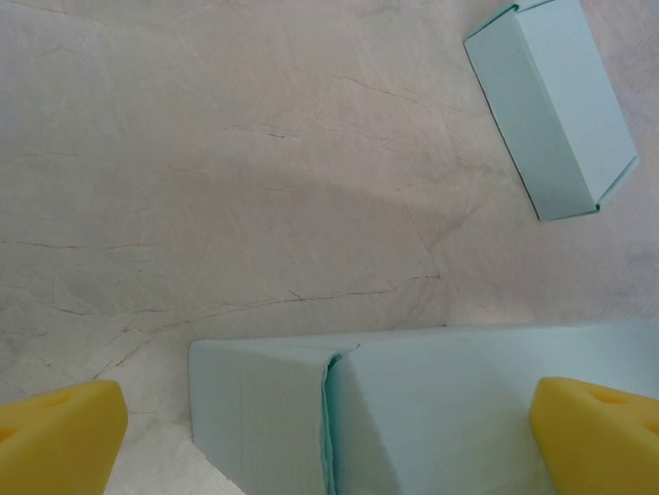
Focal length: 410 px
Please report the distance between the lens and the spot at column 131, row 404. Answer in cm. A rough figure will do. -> About 15 cm from the camera.
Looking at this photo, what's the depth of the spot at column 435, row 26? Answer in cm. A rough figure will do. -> Somewhere near 28 cm.
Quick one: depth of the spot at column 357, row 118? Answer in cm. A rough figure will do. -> About 23 cm from the camera.
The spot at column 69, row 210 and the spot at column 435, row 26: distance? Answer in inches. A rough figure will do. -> Close to 10 in.
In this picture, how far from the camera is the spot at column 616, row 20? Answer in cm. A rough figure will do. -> That's 46 cm.
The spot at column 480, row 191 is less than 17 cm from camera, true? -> No
